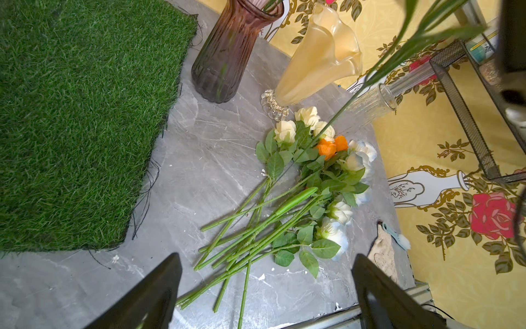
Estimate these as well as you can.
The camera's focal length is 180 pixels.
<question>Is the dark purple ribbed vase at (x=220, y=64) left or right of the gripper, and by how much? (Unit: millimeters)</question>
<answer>82 mm to the left.</answer>
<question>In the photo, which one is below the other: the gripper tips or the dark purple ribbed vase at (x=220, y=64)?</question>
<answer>The gripper tips.</answer>
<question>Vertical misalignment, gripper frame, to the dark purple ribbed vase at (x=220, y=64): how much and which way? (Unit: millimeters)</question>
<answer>82 mm up.</answer>
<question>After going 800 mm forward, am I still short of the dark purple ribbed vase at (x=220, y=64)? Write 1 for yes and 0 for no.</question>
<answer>0</answer>
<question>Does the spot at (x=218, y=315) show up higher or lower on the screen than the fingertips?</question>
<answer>Lower.</answer>
